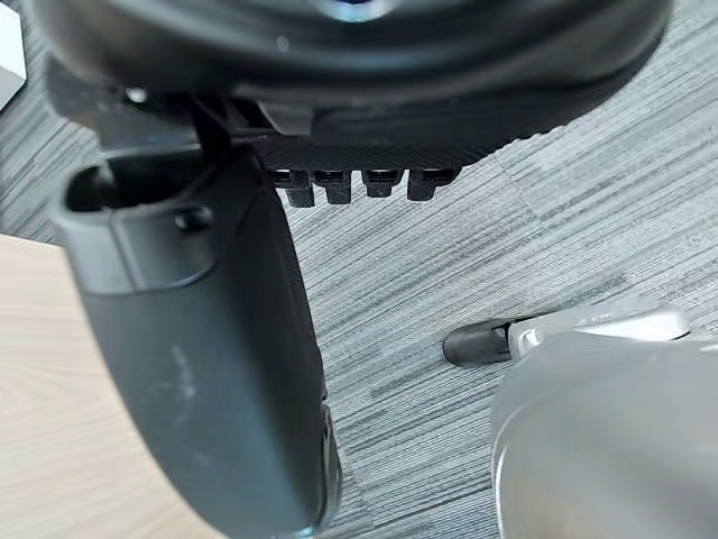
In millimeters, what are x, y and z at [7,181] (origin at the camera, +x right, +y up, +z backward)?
(-1265, 322, -1174)

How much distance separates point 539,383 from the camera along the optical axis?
214 millimetres

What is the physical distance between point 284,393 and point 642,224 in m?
0.63

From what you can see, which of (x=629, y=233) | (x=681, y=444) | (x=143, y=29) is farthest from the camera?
(x=629, y=233)

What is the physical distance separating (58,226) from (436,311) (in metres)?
0.59

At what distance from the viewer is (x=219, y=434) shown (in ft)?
0.21

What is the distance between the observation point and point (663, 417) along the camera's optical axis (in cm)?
13.0

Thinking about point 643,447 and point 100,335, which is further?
point 643,447

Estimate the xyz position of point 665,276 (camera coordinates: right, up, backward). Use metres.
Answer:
(0.444, -0.007, -0.496)

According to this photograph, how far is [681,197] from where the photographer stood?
1.643 ft

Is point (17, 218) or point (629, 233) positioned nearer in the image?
point (629, 233)

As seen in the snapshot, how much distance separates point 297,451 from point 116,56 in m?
0.07

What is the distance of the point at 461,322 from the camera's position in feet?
1.93

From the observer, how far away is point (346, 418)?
64.1 centimetres

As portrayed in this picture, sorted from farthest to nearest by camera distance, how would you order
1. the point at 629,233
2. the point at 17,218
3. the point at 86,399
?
the point at 17,218
the point at 629,233
the point at 86,399

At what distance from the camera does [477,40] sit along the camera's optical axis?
0.148ft

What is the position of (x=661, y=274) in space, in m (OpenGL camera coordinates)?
(0.439, -0.003, -0.498)

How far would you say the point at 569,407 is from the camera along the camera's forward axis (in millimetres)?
164

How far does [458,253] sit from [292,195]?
51.7 centimetres

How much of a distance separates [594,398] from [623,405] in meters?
0.02

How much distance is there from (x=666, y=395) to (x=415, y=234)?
20.37 inches

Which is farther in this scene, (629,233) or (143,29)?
(629,233)

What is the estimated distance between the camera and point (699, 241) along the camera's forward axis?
486 millimetres
